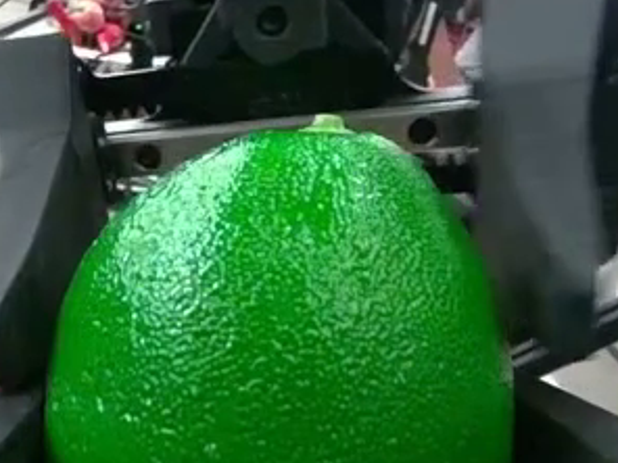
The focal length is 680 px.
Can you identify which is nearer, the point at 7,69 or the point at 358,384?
the point at 358,384

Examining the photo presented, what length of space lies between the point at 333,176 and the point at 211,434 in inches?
1.29

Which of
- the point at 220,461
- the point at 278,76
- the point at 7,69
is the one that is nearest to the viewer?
the point at 220,461

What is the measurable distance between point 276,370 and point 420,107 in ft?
0.32

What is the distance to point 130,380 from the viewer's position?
73mm

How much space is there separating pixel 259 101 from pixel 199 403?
102mm

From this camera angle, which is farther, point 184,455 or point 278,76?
point 278,76

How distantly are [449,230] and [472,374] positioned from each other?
0.060 ft

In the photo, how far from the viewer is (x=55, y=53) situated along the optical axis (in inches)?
5.27

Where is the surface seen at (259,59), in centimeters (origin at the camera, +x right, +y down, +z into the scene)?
(-1.2, -3.9, 15.6)

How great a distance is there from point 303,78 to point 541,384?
0.09 metres

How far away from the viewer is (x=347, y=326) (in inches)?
2.89

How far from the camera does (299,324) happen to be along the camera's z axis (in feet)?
0.24

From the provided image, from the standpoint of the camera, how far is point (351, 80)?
0.526ft

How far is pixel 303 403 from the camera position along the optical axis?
71mm

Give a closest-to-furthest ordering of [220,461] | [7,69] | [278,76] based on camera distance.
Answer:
[220,461], [7,69], [278,76]

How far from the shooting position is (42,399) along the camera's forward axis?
0.08 m

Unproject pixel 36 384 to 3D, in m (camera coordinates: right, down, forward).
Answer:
(-0.037, 0.021, 0.086)

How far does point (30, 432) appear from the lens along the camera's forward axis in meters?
0.08

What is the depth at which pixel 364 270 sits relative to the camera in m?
0.08

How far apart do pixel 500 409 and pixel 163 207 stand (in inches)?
1.85

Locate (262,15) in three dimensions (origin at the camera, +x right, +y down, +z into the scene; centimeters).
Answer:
(-1.1, -4.9, 15.5)

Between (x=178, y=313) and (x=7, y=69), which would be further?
(x=7, y=69)
